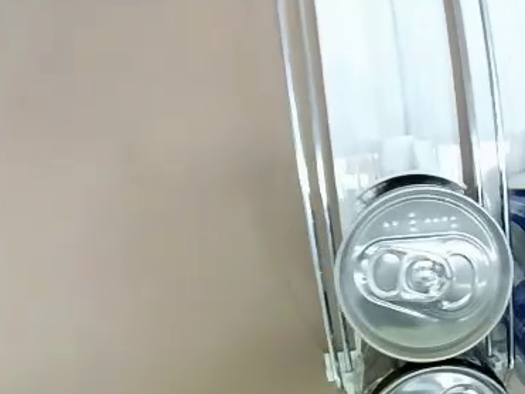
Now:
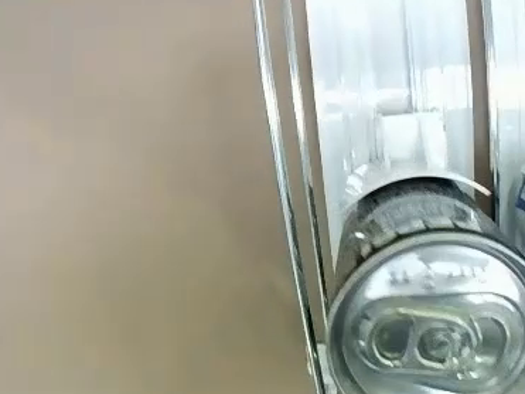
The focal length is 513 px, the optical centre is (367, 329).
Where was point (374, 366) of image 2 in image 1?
[373, 298]
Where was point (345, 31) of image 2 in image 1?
[350, 78]
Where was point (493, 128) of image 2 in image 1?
[476, 152]
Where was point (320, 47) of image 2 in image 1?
[330, 91]
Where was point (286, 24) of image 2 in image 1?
[302, 74]
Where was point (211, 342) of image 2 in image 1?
[237, 352]
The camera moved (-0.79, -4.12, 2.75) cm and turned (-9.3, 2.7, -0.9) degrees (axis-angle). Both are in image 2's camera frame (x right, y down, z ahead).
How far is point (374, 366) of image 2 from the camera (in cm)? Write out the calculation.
Same point in image 1: (373, 298)
Lens distortion: small
Corrected for the turn = (373, 298) rotated by (9.3, -2.7, 0.9) degrees = (350, 213)
Parallax in y = 213 − 366 = -153 px
Pixels from centre = 213 − 329 = -116 px
Depth = (focal length × move down − pixels from centre × move ahead) / parallax = (513 × (-4.12) − (-116) × 2.75) / (-153) = (-2113.56 − (-319)) / (-153) = -1794.56 / (-153) = 11.7 cm
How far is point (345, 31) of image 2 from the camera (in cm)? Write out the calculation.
Same point in image 1: (350, 78)
Lens distortion: too large to triangulate
Depth ≈ 18.2 cm
